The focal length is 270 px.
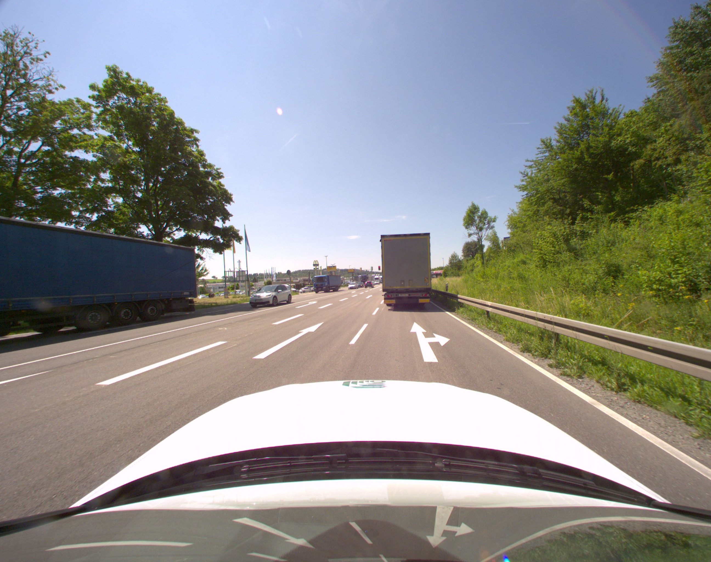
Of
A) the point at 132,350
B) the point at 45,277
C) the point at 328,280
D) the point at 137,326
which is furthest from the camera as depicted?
the point at 328,280

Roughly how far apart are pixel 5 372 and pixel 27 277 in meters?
5.99

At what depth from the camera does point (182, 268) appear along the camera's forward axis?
15.6 m

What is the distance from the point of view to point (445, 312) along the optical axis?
12481 mm

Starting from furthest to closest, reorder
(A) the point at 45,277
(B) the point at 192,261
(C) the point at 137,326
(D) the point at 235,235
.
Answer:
(D) the point at 235,235
(B) the point at 192,261
(C) the point at 137,326
(A) the point at 45,277

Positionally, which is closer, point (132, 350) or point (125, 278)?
point (132, 350)

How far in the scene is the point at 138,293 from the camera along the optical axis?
12.8m

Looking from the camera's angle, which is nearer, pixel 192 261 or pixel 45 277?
pixel 45 277

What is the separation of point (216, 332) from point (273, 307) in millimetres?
9385

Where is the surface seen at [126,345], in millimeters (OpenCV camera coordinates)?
(-6449, 1800, 7337)

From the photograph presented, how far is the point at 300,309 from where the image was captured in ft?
51.9

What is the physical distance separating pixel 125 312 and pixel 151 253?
124 inches

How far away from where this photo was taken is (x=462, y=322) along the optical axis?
31.1ft

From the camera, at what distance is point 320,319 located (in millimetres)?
11532

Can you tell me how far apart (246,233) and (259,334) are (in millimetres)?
38533

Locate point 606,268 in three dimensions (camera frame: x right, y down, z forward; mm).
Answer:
(9765, -432, 10578)

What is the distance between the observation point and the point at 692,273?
7.15m

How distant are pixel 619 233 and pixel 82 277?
27194 mm

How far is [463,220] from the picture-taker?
30903mm

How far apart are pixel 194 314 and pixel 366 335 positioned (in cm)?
1365

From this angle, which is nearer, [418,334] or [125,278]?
[418,334]

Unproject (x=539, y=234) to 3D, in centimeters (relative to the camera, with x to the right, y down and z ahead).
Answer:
(1502, -369, 2230)

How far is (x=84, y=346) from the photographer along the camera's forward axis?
24.6 ft
